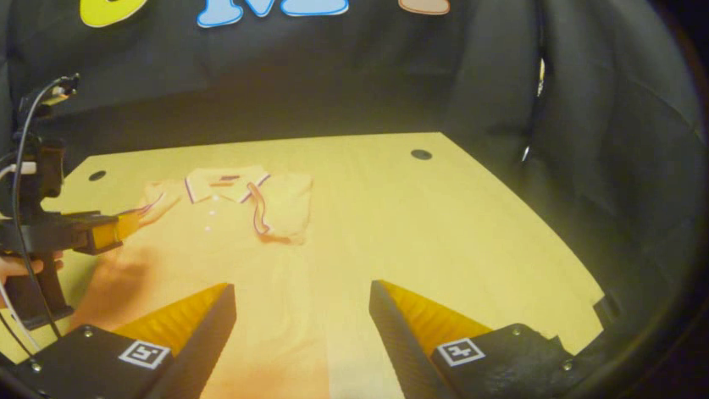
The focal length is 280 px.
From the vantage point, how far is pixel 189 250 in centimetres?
33.3

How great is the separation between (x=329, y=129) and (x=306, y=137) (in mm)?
68

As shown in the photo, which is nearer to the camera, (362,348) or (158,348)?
(158,348)

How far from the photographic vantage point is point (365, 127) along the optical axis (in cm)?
70.5

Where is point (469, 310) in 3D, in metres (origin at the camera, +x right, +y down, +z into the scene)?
(0.154, 0.161, 0.299)

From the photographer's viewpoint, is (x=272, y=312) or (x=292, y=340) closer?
(x=292, y=340)

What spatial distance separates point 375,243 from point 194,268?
25.9cm

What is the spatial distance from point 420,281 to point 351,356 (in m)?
0.143

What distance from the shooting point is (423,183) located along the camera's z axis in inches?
21.12

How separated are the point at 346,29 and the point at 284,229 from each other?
0.508 m

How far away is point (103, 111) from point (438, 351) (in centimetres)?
85.4

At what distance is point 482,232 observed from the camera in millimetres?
421

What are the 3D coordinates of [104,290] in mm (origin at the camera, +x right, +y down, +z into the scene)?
(-328, 158, 231)

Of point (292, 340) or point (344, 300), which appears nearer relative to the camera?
point (292, 340)

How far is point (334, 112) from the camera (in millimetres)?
653

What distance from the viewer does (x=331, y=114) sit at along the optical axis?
65.5 cm

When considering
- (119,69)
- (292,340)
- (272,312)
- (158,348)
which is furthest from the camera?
(119,69)

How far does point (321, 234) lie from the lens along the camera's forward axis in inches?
15.75

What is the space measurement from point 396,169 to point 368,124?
0.204 meters

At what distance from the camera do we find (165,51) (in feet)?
1.398

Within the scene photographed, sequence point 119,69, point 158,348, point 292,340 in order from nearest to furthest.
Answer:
point 158,348
point 292,340
point 119,69

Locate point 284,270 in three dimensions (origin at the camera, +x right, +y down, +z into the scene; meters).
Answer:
(-0.088, 0.107, 0.334)

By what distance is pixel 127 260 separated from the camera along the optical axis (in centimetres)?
28.6
